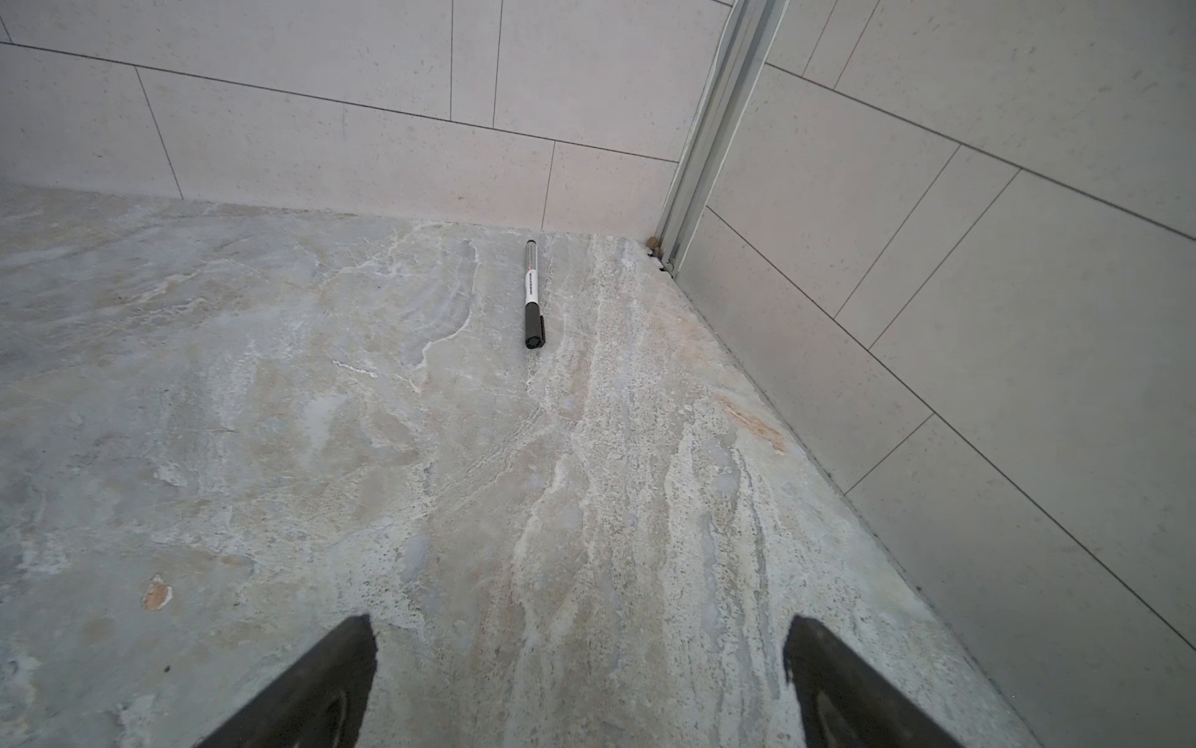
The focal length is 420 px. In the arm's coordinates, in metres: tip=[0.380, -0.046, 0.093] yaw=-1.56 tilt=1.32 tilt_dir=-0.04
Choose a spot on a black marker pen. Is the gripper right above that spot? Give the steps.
Black marker pen: at (531, 295)
Going straight down, the gripper lands at: (529, 731)
Error right in the picture ≈ -0.021 m
Error up in the picture ≈ 0.253 m
Picture right, in the arm's axes = (cos(yaw), sin(yaw)) = (cos(-1.56), sin(-1.56)) = (0.011, -1.000)
Picture up, in the arm's axes = (-sin(yaw), cos(yaw)) = (1.000, 0.011)
Move = error right × picture right + error up × picture up = -0.021 × (0.011, -1.000) + 0.253 × (1.000, 0.011) = (0.253, 0.024) m
Target = tip + move = (0.380, -0.046) + (0.253, 0.024) = (0.633, -0.022) m
Length of the move = √(0.253² + 0.024²) = 0.254 m
Lined up (within 0.02 m)? 0.254 ≥ 0.02, so no
